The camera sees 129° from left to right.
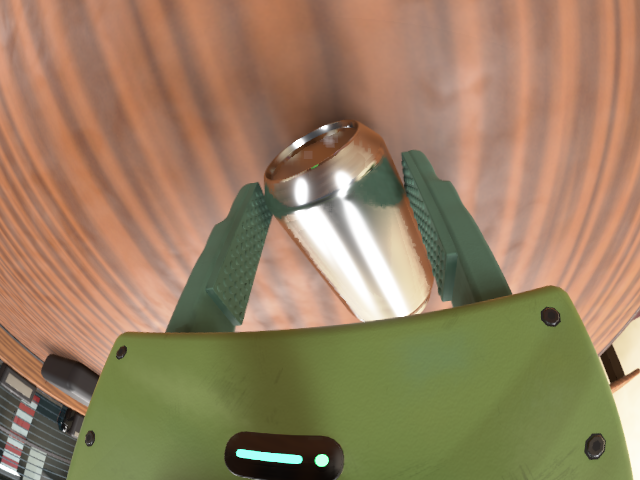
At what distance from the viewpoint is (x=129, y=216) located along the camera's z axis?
0.671 feet

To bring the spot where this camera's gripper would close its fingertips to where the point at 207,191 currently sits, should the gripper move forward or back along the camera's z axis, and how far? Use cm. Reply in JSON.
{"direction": "forward", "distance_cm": 4.4}

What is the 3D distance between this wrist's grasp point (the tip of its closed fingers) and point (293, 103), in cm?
5.0

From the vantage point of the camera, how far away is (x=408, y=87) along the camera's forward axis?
13.5 cm

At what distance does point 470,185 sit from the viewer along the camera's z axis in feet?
0.563

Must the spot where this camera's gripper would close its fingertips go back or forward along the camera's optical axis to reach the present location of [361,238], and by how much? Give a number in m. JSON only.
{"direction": "back", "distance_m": 0.020}

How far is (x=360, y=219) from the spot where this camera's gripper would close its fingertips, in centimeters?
3.5

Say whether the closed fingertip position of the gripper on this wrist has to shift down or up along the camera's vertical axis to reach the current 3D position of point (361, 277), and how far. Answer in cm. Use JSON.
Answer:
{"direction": "down", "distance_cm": 5.0}

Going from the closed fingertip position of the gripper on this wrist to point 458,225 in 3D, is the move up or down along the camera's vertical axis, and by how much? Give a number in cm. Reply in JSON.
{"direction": "down", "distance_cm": 2.7}

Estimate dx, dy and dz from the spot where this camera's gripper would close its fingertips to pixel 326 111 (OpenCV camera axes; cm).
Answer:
(-0.3, -4.1, 0.6)

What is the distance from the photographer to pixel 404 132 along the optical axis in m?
0.153

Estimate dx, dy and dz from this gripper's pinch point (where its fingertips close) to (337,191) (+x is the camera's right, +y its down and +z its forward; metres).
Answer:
(0.000, 0.012, -0.034)

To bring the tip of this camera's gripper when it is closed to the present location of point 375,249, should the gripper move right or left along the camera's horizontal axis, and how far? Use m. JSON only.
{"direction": "right", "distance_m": 0.019}

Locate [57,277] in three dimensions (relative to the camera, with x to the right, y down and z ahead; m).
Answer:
(-0.379, 0.054, 0.283)

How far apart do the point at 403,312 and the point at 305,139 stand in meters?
0.114

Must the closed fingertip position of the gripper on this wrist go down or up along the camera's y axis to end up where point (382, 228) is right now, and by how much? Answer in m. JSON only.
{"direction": "down", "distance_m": 0.026}

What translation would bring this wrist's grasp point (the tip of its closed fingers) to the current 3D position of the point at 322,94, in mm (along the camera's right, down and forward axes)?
(-5, -49, -1)

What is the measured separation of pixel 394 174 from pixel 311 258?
0.190 feet

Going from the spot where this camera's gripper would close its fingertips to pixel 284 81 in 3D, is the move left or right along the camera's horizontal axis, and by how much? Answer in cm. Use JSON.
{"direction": "left", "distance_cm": 2.6}

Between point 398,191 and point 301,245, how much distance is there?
0.053 m
